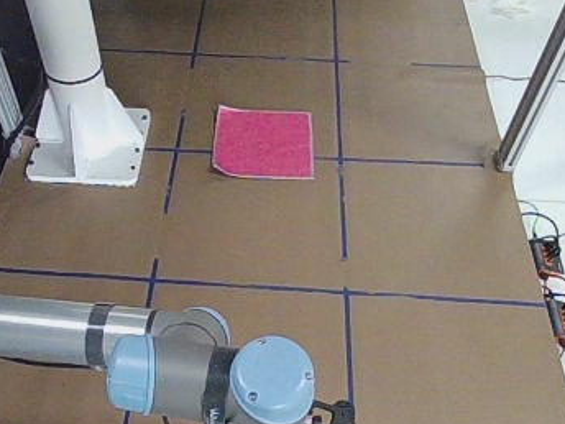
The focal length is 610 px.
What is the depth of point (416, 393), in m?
1.108
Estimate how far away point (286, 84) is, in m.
1.633
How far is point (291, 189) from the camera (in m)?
1.399
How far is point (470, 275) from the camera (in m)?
1.265
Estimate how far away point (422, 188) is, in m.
1.409
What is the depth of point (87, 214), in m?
1.356
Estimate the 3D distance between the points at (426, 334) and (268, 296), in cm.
31.7
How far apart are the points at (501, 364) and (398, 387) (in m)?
0.206
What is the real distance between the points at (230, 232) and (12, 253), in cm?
47.0
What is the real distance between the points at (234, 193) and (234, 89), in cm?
39.1
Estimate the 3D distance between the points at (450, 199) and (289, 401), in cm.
102.9
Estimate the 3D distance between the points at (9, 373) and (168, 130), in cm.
73.4
